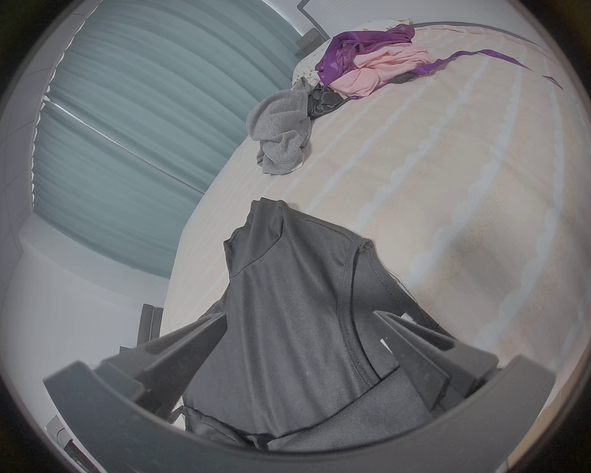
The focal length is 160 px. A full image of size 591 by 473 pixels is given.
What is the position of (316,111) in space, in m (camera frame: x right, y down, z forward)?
(0.053, -0.310, 0.332)

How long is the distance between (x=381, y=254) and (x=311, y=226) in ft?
0.303

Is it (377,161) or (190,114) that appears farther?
(190,114)

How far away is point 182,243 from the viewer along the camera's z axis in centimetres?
110.3

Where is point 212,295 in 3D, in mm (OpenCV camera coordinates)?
(-195, 139, 338)

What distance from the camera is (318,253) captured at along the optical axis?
0.176 meters

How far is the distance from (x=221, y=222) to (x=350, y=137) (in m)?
0.447

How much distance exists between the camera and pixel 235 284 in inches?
10.16

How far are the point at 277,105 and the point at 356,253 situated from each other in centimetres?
36.1

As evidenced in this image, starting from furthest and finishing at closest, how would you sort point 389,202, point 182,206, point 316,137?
1. point 182,206
2. point 316,137
3. point 389,202

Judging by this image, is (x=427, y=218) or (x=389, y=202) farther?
(x=389, y=202)

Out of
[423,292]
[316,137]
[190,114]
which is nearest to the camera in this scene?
[423,292]

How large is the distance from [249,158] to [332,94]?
0.415m

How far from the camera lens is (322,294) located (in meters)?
0.151

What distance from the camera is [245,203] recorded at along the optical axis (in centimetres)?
40.5

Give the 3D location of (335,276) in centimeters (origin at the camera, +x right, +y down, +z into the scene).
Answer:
(4.1, 4.0, 15.4)

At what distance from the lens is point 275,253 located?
227 millimetres

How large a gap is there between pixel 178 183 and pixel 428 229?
5.936ft

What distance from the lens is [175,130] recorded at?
3.281ft

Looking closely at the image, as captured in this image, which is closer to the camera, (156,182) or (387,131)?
(387,131)

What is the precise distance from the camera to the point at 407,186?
140 millimetres

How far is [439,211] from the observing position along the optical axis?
110 mm
